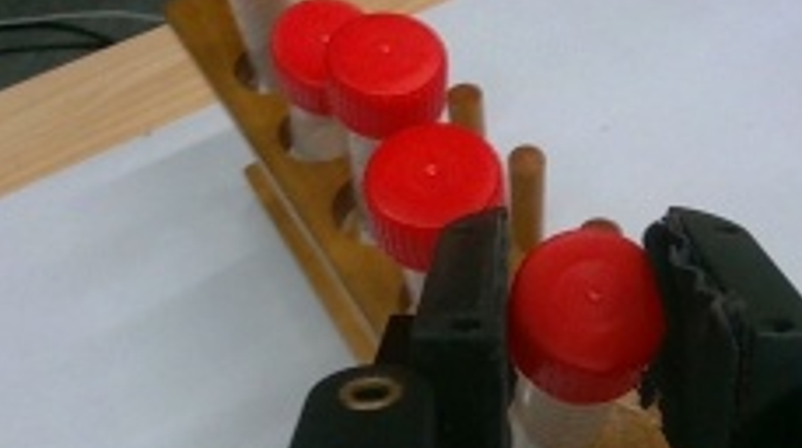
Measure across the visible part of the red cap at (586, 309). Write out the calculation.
True size ≈ 2.0 cm
Opposite edges: (586, 229), (586, 400)
Size in the image = 400 - 229 = 171 px
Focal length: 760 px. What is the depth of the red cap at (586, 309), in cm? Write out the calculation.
Distance = focal length × true size / size in the image = 760 × 2.0 / 171 = 8.9 cm
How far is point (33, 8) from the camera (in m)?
1.424
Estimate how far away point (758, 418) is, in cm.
7.5
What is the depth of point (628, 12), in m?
0.339
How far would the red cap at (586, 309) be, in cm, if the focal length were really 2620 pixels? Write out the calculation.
Distance = focal length × true size / size in the image = 2620 × 2.0 / 171 = 30.6 cm
